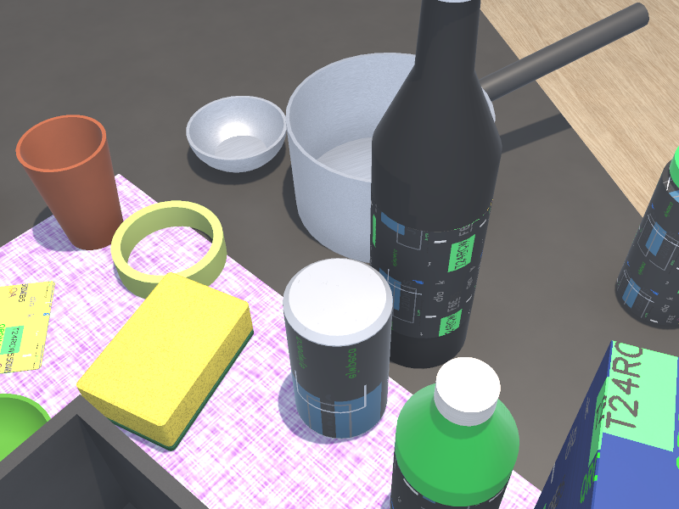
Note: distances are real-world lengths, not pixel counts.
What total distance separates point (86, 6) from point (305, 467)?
668 millimetres

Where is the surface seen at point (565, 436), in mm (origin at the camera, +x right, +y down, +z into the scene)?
(157, 126, 503)

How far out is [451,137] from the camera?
1.276 ft

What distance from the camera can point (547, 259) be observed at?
60.9 cm

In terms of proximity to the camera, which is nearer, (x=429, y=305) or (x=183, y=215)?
(x=429, y=305)

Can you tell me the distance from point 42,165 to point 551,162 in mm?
453

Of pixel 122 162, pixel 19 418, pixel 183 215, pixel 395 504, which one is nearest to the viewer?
pixel 395 504

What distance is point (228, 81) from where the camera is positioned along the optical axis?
0.783 m

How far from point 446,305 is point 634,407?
0.644 ft

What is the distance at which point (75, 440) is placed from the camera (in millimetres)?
396

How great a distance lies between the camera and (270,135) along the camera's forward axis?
2.320ft

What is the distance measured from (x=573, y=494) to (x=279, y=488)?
0.220m

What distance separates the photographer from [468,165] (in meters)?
0.398

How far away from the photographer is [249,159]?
651mm

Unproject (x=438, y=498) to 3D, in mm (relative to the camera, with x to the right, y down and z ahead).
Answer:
(50, 124, 368)

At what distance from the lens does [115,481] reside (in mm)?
448

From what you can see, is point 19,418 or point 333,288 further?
point 19,418
